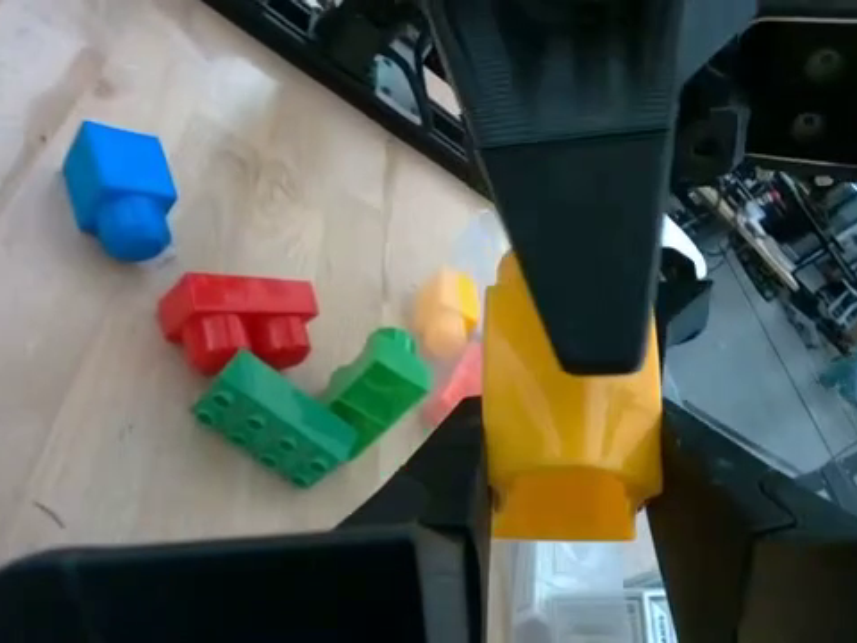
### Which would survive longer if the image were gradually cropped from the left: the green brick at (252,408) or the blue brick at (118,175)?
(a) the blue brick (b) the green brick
b

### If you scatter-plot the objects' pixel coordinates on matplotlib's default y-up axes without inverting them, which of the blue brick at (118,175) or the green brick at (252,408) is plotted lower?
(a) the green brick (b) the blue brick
b

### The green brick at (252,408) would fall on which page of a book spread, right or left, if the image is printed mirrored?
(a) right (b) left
a

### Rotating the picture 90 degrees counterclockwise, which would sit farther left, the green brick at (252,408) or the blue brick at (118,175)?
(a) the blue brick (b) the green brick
a

